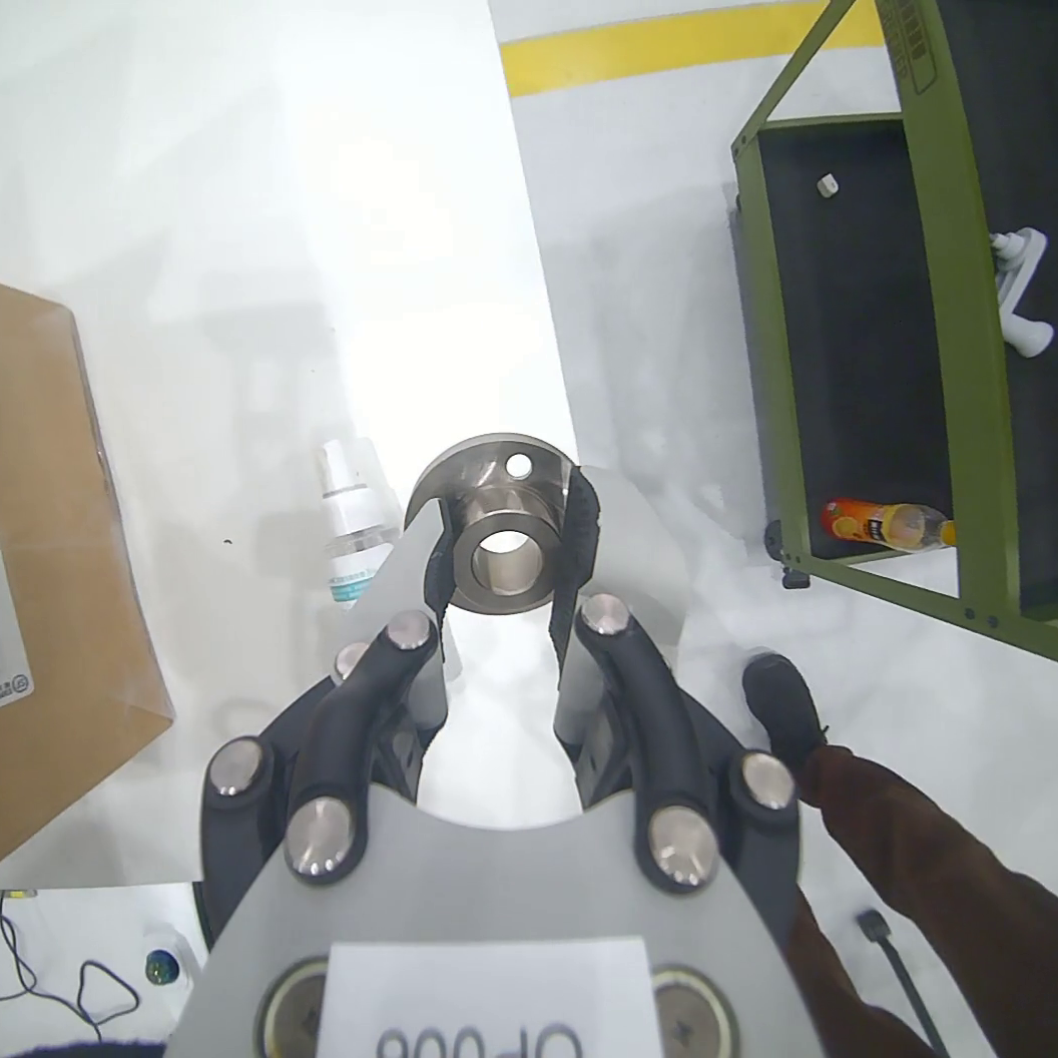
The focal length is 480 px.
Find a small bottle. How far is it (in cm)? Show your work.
Pixel: (359, 527)
Edge pixels: (326, 525), (386, 520)
Apparent size = sqrt((386 - 326)^2 + (525 - 520)^2) = 60 px
Actual size: about 2.7 cm
Depth = focal length * actual size / apparent size = 480 * 2.7 / 60 = 21.6 cm
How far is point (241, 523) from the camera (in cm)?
25.3
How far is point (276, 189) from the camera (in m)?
0.23
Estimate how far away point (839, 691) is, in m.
0.87
